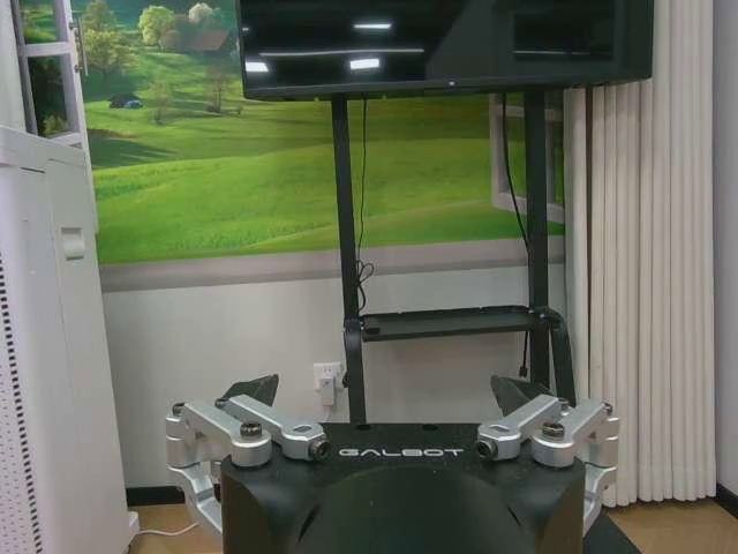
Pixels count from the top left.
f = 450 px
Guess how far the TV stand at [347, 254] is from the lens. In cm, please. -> 120 cm
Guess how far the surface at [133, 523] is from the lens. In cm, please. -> 120 cm
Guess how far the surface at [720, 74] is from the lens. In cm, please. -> 115 cm
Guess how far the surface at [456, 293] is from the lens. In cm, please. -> 136 cm
